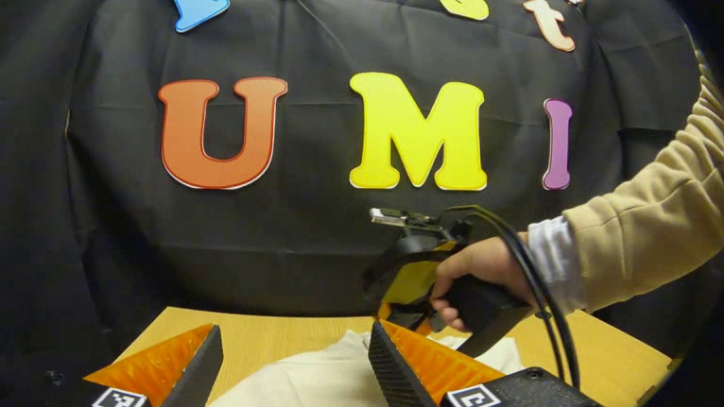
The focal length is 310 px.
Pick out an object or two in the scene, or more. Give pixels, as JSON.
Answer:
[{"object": "tan sleeve", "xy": [652, 229]}]

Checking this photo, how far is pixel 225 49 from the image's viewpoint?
568 millimetres

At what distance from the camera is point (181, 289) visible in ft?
1.896

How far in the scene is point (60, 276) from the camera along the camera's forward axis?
41.9cm

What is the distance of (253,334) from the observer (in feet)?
1.744

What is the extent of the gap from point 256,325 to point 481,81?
33.81 inches

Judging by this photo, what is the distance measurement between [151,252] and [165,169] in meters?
0.221

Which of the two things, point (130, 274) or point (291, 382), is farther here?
point (130, 274)

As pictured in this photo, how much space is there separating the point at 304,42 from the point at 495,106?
506mm

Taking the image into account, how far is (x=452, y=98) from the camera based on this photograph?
0.663 metres

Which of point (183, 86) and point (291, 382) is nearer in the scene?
point (291, 382)

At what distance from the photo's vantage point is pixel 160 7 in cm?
50.9

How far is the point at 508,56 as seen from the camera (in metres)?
0.721

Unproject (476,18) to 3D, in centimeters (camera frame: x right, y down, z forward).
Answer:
(38.1, -61.2, 69.7)

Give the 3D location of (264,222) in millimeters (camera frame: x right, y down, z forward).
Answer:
(-203, 45, 605)

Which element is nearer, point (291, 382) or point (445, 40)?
point (291, 382)

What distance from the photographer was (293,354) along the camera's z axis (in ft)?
1.578

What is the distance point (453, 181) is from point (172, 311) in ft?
2.429
